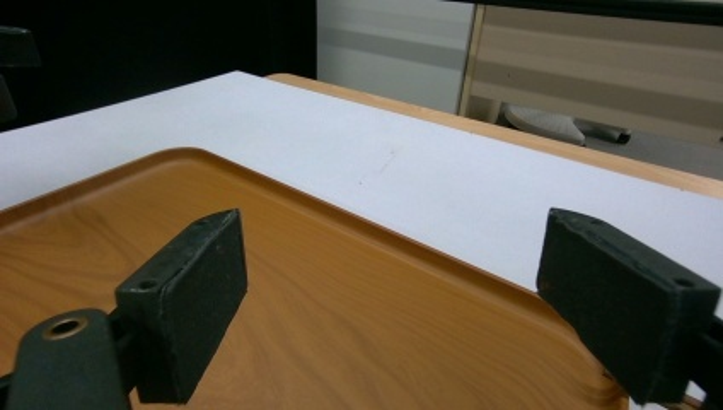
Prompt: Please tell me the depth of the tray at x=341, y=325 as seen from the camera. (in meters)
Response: 0.202

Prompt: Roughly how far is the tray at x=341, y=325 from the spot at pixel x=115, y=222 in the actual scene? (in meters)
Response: 0.191

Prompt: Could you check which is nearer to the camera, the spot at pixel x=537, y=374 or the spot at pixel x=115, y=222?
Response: spot at pixel x=537, y=374

